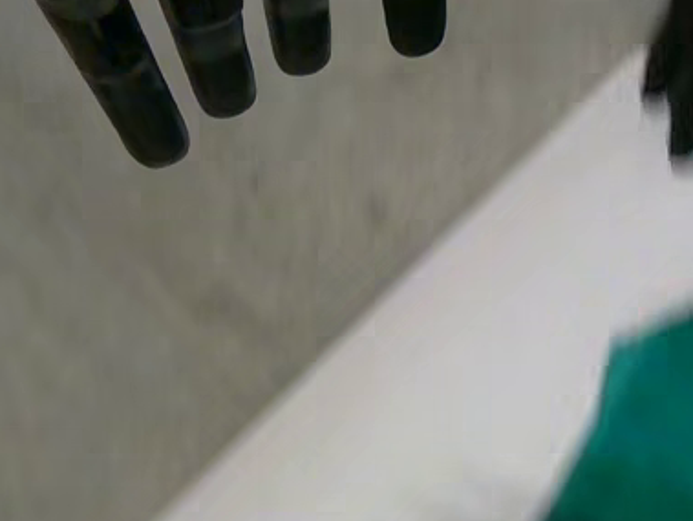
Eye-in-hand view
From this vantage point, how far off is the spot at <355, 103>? 71.8 centimeters
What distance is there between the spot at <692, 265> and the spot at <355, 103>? 42.8 centimeters
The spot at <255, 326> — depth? 67.6 centimeters
